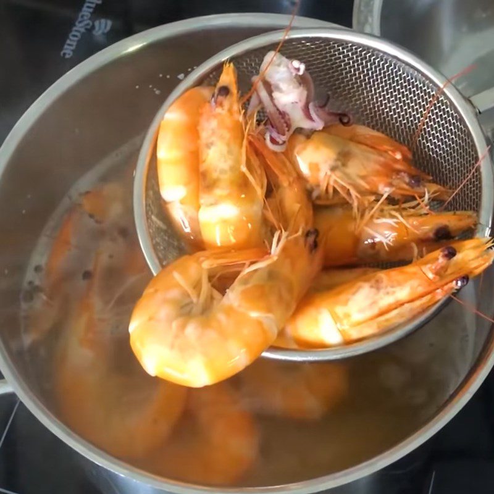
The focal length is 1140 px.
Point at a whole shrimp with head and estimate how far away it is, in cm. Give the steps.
Position in the image: (233, 318)
Endpoints: (146, 368), (314, 231)
Apparent size = √((314 - 146)² + (368 - 231)²) = 217 px
Real size ≈ 9.6 cm
Distance = focal length × real size / apparent size = 1140 × 9.6 / 217 = 50.4 cm
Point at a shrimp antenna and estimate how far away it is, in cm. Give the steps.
Position in the image: (435, 99)
Endpoints: (410, 147), (472, 63)
Apparent size = √((472 - 410)² + (147 - 63)²) = 104 px
Real size ≈ 5.0 cm
Distance = focal length × real size / apparent size = 1140 × 5.0 / 104 = 54.8 cm
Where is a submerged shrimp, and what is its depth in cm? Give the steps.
Position in the image: (109, 370)
Endpoints: (102, 247), (126, 457)
Apparent size = √((126 - 102)² + (457 - 247)²) = 211 px
Real size ≈ 10.3 cm
Distance = focal length × real size / apparent size = 1140 × 10.3 / 211 = 55.6 cm
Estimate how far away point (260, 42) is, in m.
0.55
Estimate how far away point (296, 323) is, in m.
0.52
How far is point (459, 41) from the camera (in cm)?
69.0
